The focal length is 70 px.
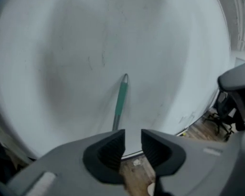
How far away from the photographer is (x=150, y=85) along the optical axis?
239mm

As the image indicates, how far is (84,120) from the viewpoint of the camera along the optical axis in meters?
0.23

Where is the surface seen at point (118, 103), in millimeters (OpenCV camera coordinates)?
(-11, 15, 198)

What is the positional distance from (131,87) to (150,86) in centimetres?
7.6

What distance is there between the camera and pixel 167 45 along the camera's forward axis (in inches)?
7.14

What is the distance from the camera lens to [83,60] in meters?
0.16

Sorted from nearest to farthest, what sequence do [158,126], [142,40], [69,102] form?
[142,40] < [69,102] < [158,126]

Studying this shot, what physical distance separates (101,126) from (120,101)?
14.4cm

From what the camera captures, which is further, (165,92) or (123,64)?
(165,92)

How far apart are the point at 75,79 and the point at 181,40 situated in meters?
0.39

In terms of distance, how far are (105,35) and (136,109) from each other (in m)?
0.26

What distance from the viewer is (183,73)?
0.845 ft

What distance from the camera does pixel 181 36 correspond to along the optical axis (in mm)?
170

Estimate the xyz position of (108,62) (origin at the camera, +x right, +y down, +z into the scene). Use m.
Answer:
(-0.037, -0.091, 0.174)

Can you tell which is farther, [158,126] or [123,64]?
[158,126]

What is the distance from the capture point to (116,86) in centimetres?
20.9

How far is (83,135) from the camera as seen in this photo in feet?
0.87

